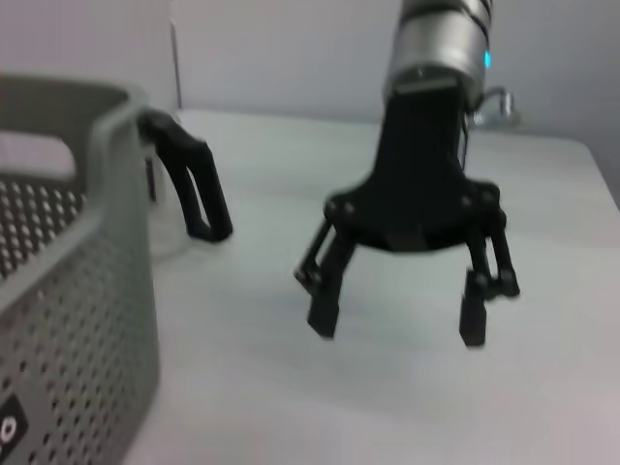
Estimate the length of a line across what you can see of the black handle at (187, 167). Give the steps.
Physical span ≈ 12.0 cm
Edge pixels: (161, 111), (222, 240)
Span in the image = √((222 - 161)² + (240 - 111)²) = 143 px
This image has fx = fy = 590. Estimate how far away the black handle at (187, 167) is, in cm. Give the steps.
Distance = focal length × physical span / span in the image = 590 × 12.0 / 143 = 49.5 cm
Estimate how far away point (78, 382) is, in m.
0.270
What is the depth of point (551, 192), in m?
0.649
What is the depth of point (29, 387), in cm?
23.5
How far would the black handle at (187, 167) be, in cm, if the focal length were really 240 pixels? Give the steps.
Distance = focal length × physical span / span in the image = 240 × 12.0 / 143 = 20.1 cm
